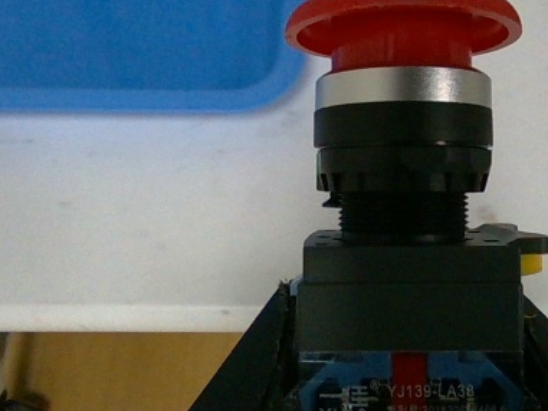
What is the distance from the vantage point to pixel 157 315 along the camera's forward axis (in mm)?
280

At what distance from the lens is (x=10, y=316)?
11.21 inches

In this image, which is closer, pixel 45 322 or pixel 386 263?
pixel 386 263

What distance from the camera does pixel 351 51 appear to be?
0.08 meters

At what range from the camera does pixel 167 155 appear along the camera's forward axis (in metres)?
0.31

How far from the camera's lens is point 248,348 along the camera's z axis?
0.08m

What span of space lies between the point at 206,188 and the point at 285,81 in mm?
71

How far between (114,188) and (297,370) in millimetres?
241

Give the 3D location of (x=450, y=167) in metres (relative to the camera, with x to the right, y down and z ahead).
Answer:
(0.025, -0.005, 0.078)

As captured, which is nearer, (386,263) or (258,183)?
(386,263)

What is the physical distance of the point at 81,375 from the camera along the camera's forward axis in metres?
1.02

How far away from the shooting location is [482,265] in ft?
0.25

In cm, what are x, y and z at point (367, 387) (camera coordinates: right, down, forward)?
(1.3, 2.5, 7.8)

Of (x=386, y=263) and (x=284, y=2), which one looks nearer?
(x=386, y=263)

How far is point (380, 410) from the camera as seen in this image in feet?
0.26

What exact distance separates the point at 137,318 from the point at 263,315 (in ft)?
0.68

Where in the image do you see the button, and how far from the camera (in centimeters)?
[400,30], 7.8 centimeters
